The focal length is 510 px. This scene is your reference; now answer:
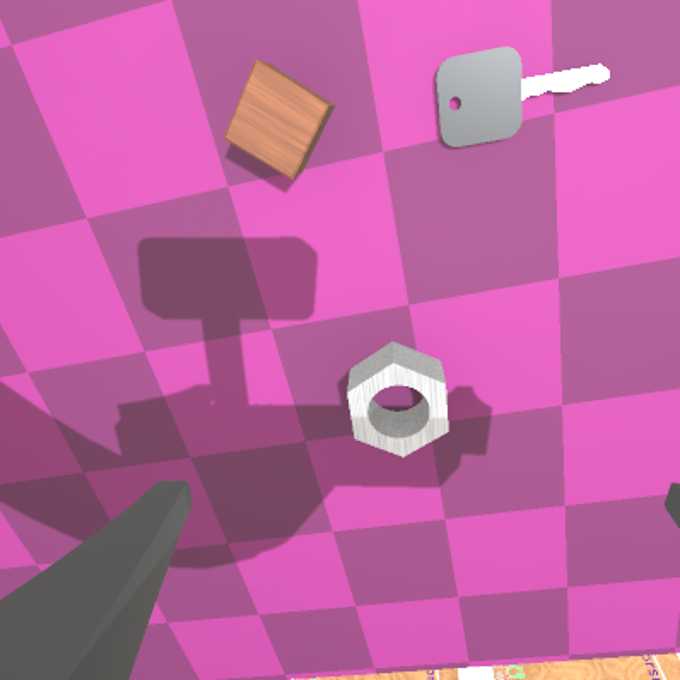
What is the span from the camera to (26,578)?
28.9 centimetres

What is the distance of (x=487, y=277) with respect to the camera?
0.196 meters

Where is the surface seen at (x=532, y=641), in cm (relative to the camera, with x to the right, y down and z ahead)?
(11.1, 17.4, 28.0)

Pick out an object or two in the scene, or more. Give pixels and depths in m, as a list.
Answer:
- nut [405,422]: 0.214 m
- key [496,93]: 0.167 m
- cube [277,120]: 0.157 m

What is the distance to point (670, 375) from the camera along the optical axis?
206 mm

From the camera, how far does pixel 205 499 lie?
25.4cm

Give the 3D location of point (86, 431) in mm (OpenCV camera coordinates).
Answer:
(-121, 44, 242)

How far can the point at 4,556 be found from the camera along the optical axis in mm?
283

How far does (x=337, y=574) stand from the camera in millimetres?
269

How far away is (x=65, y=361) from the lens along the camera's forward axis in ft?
0.743

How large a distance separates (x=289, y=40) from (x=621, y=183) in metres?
0.122

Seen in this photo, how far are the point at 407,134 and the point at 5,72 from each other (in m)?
0.139

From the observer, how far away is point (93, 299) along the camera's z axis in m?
0.213
